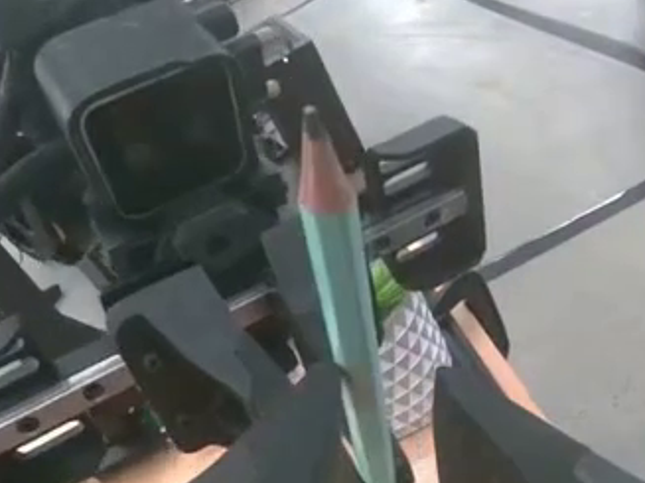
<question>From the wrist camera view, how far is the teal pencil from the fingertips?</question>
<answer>1.6 inches</answer>
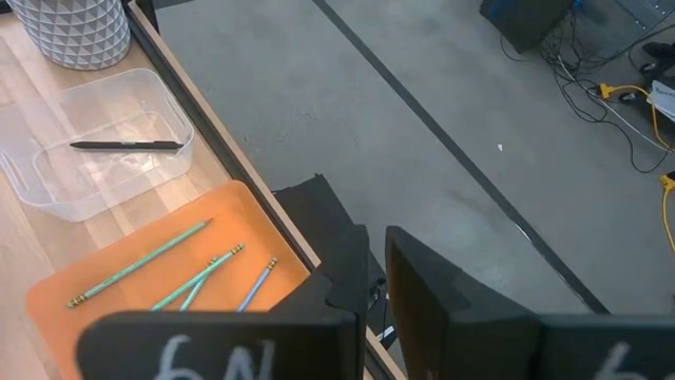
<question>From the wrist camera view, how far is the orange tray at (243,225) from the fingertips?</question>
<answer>15.9 inches</answer>
